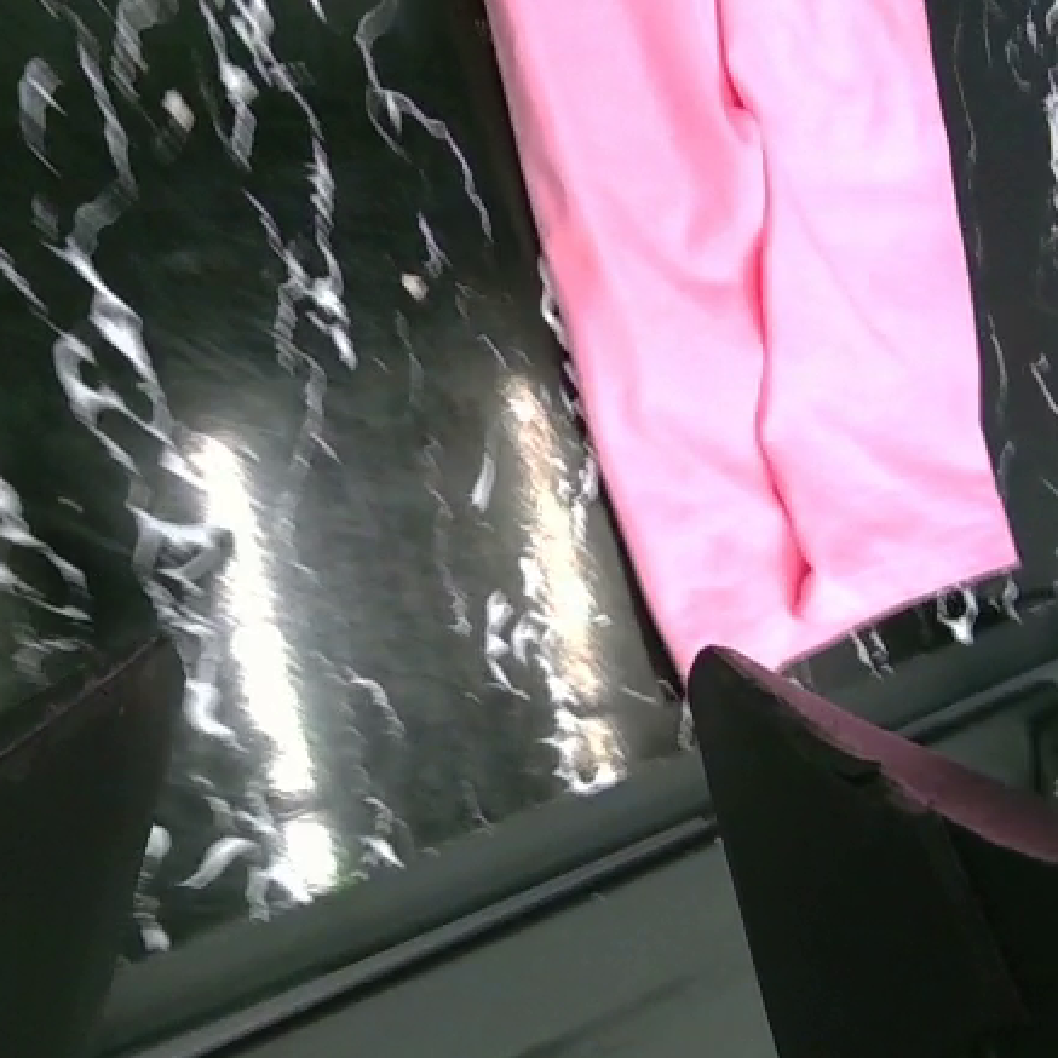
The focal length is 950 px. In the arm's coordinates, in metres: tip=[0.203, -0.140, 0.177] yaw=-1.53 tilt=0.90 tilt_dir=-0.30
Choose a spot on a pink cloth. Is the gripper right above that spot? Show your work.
Pink cloth: at (729, 124)
Spot straight below the gripper: (231, 587)
Gap right in the picture ≈ 0.183 m
Gap up in the picture ≈ 0.174 m
Picture right, in the arm's axes = (cos(yaw), sin(yaw)) = (cos(-1.53), sin(-1.53)) = (0.041, -0.999)
Picture up, in the arm's axes = (-sin(yaw), cos(yaw)) = (0.999, 0.041)
Move = gap right · picture right + gap up · picture up = 0.183 · (0.041, -0.999) + 0.174 · (0.999, 0.041) = (0.181, -0.176) m
New position = tip + move = (0.203, -0.140) + (0.181, -0.176) = (0.384, -0.316) m
Length of the move = √(0.181² + (-0.176)²) = 0.252 m
Lined up (within 0.02 m)? 0.252 ≥ 0.02, so no
